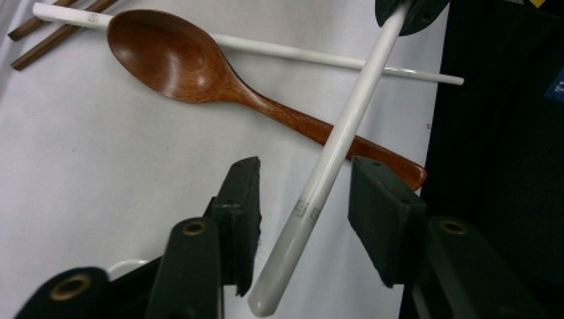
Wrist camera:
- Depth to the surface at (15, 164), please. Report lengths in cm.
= 15.6
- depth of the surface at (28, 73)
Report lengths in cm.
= 16.4
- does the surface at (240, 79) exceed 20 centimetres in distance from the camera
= No.
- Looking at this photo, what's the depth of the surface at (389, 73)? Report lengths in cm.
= 17.2
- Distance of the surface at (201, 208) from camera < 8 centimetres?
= No.
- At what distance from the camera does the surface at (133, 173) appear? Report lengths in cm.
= 15.7
